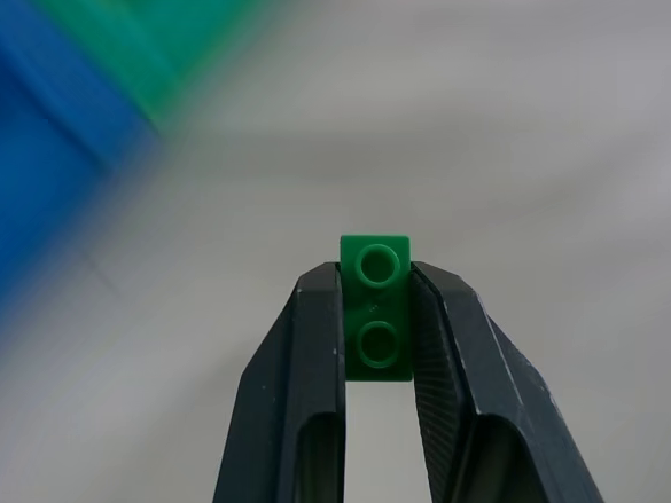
**The surface at (104, 123) further away than the small green block at (376, 308)?
A: Yes
B: No**
A

**The surface at (233, 427) further away than the surface at (376, 306)?
A: Yes
B: No**
B

**Give an estimate of the distance between the small green block at (376, 308) and the surface at (98, 118).
A: 0.098 metres
B: 0.055 metres**
A

**What's the front-to-back distance from the surface at (432, 434) to the surface at (98, 118), relative to the camera?
A: 0.033 metres
B: 0.057 metres**
B

**the depth at the surface at (321, 319)?
A: 0.071 metres
B: 0.170 metres
C: 0.110 metres**
A

**How far does the surface at (408, 379) lie from the point of view of this shot?
A: 0.057 metres
B: 0.087 metres
C: 0.025 metres
D: 0.038 metres**
B

